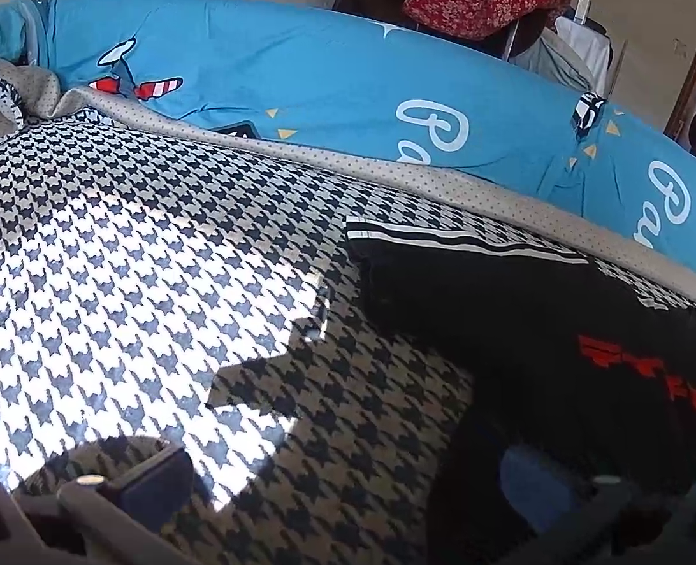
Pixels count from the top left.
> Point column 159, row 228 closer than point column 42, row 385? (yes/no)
no
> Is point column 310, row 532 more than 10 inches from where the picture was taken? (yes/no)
no
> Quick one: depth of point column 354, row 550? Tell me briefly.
It's 7.6 inches away.
